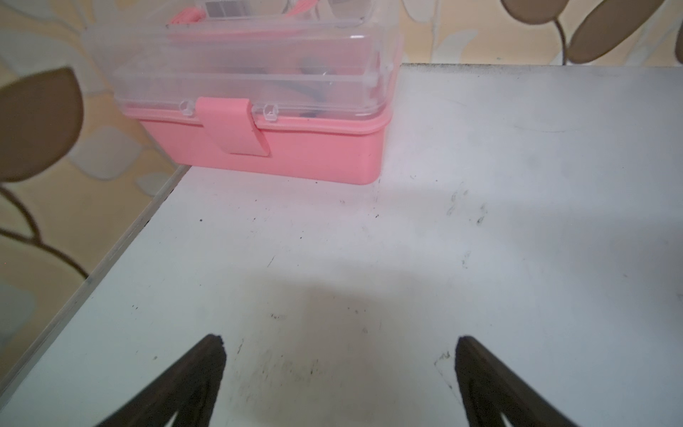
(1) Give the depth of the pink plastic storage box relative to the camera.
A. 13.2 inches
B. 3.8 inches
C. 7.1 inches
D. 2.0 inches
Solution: C
